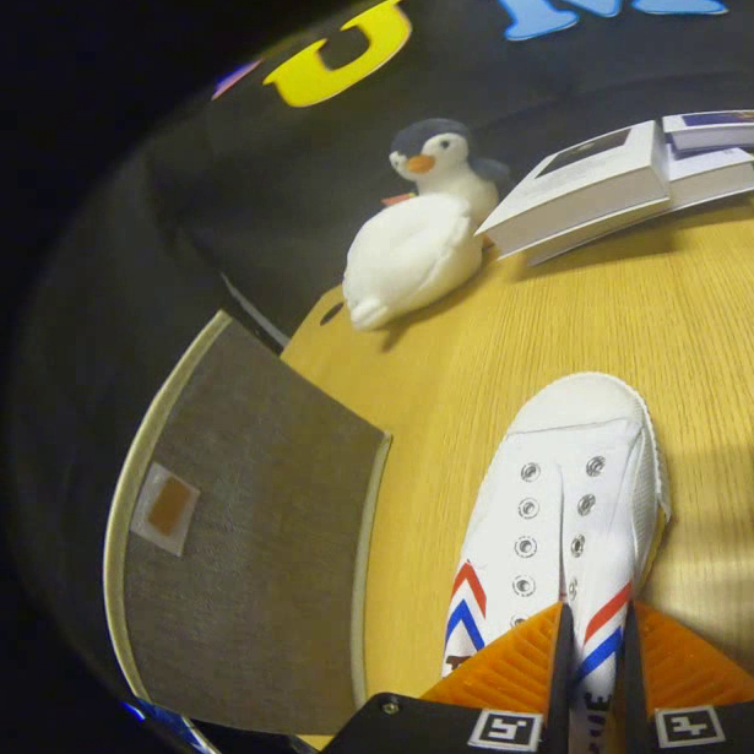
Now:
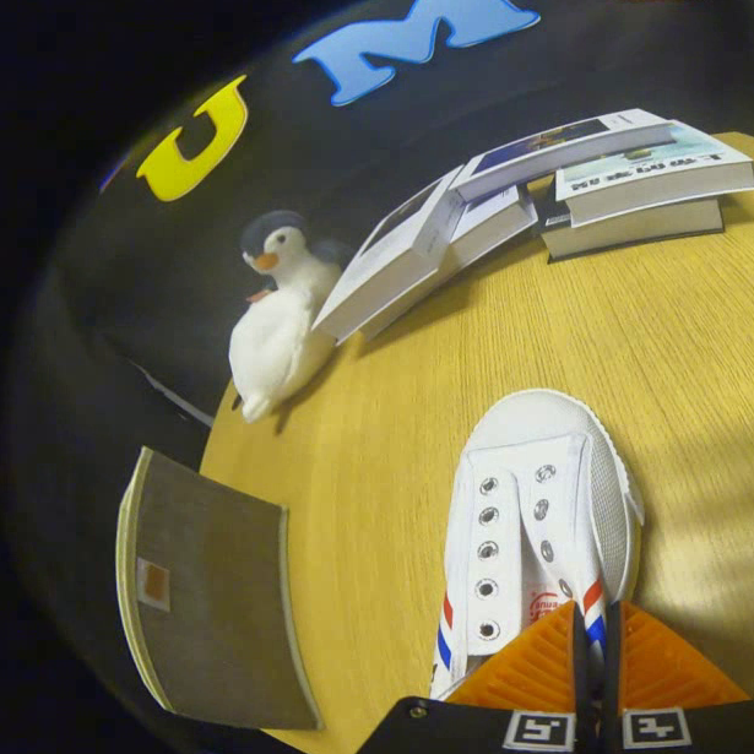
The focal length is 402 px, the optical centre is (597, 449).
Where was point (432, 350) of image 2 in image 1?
[635, 284]
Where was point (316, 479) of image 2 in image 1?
[441, 407]
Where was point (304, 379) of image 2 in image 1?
[440, 292]
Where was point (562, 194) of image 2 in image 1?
out of view
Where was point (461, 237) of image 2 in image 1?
[681, 178]
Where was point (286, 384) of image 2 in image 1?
[416, 292]
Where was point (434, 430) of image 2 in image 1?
[645, 371]
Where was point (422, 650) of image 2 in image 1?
hidden
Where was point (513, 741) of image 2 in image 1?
on the gripper
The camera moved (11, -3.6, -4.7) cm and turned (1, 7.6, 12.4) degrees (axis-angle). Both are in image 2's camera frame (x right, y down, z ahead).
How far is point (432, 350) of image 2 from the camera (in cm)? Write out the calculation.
In image 1: (635, 284)
Lens distortion: too large to triangulate
Depth ~ 33.4 cm
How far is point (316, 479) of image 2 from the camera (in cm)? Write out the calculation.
In image 1: (441, 407)
Lens distortion: too large to triangulate
Depth ~ 32.5 cm
